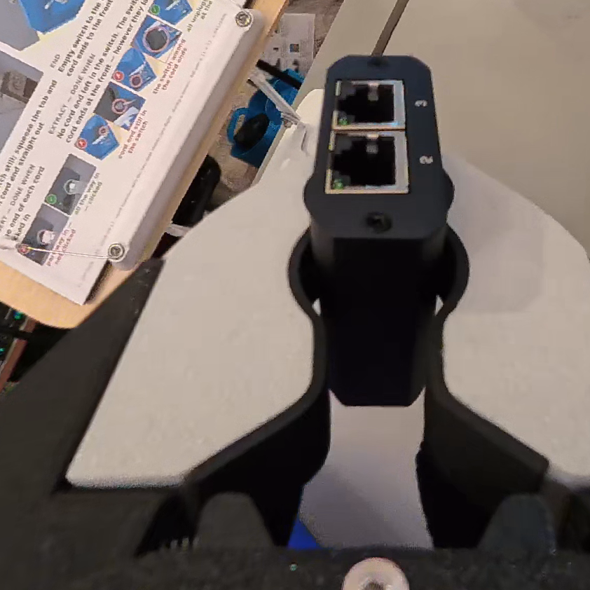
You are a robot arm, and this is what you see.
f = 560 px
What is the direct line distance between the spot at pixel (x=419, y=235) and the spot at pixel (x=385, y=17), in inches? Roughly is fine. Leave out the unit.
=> 20
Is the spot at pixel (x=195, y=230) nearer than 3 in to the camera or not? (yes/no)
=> no
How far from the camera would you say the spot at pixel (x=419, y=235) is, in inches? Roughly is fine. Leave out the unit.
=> 3
